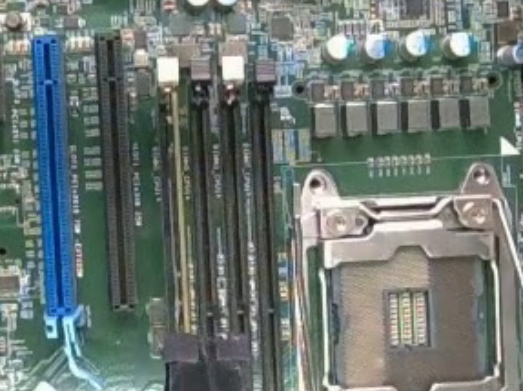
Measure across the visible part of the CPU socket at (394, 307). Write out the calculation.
Physical size ≈ 6.8 cm
Edges: (320, 311), (517, 301)
Apparent size = √((517 - 320)² + (311 - 301)²) = 197 px
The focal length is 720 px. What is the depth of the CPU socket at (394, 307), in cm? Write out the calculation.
Distance from the camera = focal length × physical size / apparent size = 720 × 6.8 / 197 = 24.9 cm
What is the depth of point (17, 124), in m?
0.241
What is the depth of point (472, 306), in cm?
24.3
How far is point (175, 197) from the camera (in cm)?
24.1
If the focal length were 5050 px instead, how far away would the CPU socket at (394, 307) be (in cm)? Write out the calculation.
Distance from the camera = focal length × physical size / apparent size = 5050 × 6.8 / 197 = 174.3 cm
